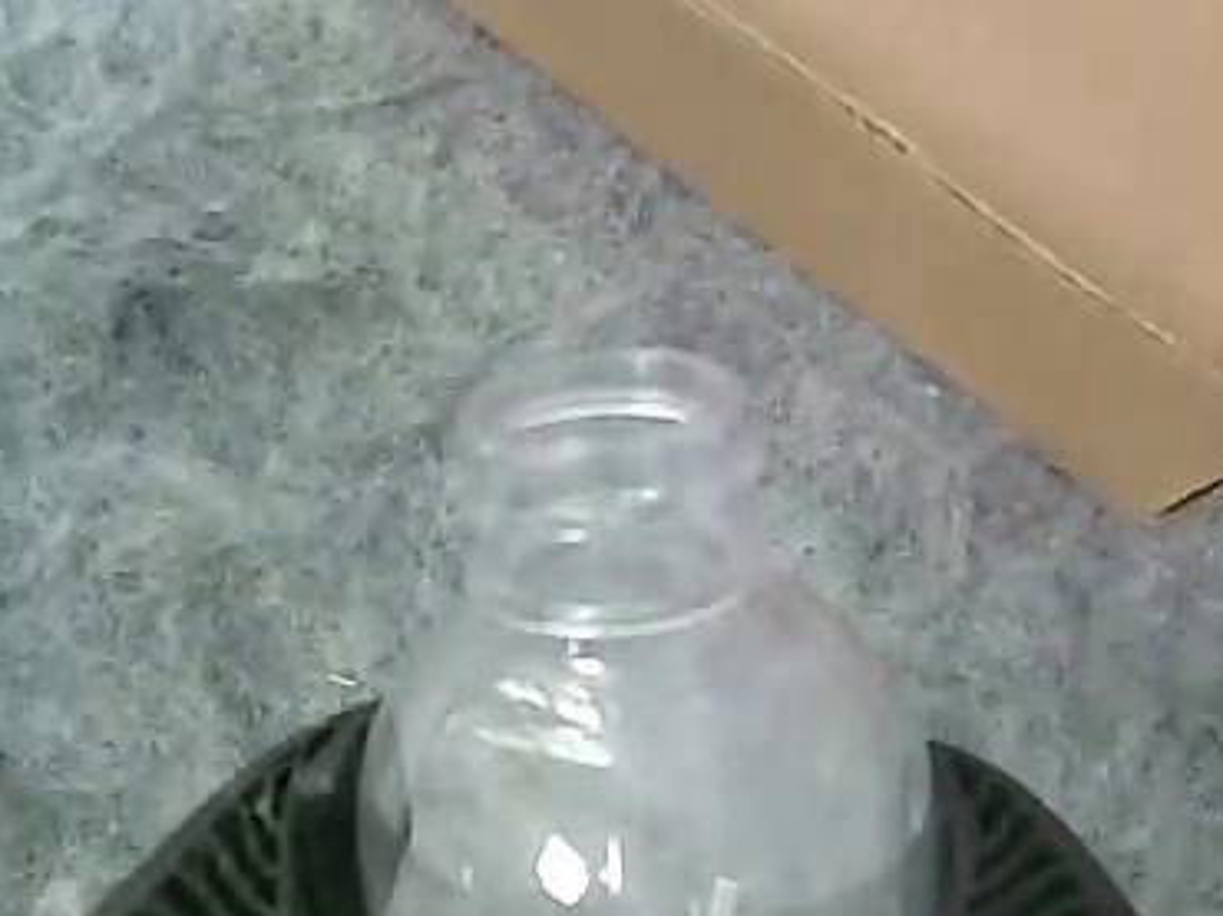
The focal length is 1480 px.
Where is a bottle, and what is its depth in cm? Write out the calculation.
Pixel: (652, 868)
Endpoints: (365, 836), (927, 836)
Size in the image = 927 − 365 = 562 px
Real size ≈ 4.5 cm
Distance from the camera = focal length × real size / size in the image = 1480 × 4.5 / 562 = 11.9 cm
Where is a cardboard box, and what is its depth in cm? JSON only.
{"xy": [1151, 64], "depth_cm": 21.3}
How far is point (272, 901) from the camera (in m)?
0.11
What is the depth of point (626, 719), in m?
0.12
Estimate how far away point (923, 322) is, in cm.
19.6
